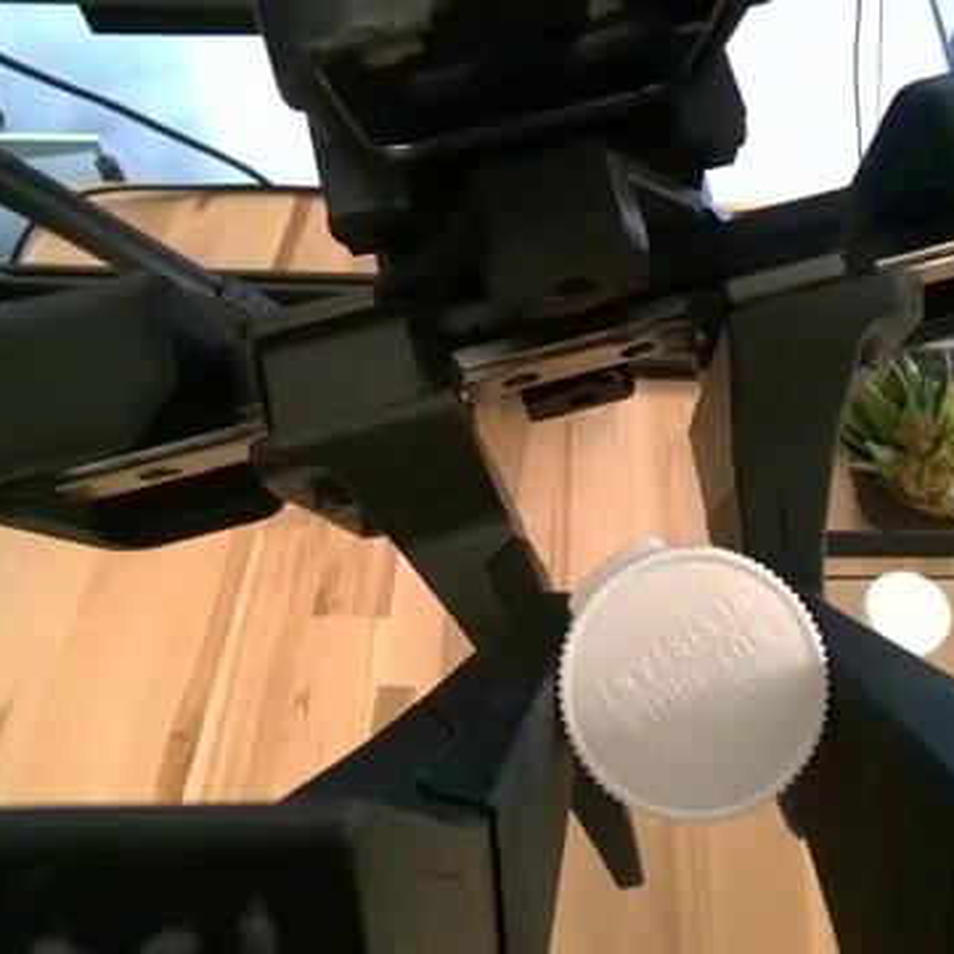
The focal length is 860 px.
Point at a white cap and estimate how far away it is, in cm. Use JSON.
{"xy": [695, 661], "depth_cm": 8.6}
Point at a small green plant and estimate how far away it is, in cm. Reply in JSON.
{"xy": [942, 427], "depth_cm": 45.4}
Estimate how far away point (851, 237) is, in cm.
13.5
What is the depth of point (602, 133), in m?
0.12
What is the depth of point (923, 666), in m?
0.08
